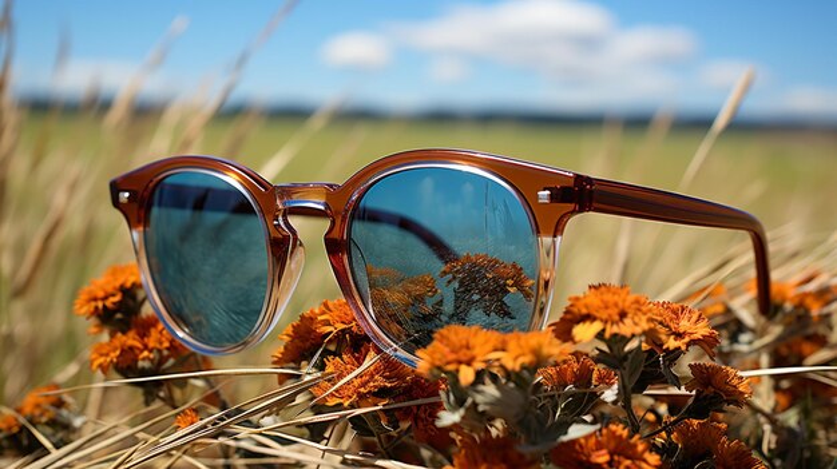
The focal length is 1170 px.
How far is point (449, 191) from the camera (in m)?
0.341
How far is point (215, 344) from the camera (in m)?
0.387
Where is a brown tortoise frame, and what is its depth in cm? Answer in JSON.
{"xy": [341, 202], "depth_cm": 35.4}
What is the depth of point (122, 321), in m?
0.381
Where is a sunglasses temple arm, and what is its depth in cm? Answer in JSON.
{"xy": [679, 215], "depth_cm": 32.6}
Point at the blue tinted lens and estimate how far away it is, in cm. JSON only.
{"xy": [443, 254], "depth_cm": 33.4}
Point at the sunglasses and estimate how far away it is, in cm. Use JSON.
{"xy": [379, 241], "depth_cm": 35.2}
